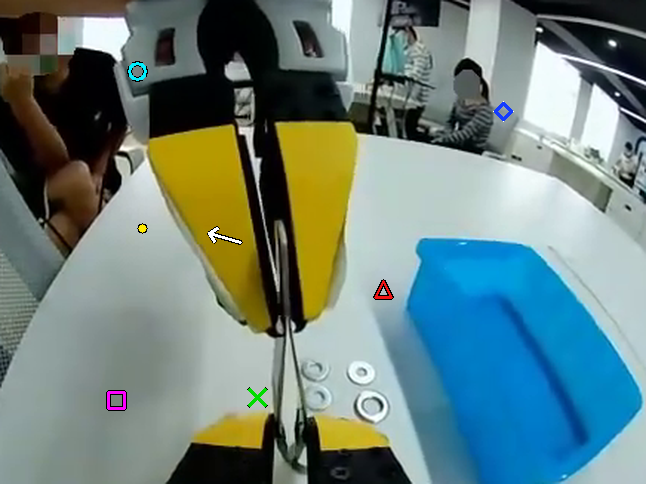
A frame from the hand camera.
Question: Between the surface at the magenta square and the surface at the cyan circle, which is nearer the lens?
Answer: The surface at the cyan circle.

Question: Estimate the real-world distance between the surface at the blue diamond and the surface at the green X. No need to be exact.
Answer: About 94 inches.

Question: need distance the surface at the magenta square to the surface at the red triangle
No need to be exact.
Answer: About 8 inches.

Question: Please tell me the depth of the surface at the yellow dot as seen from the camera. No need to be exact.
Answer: About 10 inches.

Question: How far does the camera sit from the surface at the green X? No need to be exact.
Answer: About 6 inches.

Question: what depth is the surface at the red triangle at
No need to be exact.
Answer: About 9 inches.

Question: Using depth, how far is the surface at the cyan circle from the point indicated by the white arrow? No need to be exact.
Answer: About 2 inches.

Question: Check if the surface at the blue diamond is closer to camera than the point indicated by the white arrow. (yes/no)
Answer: No.

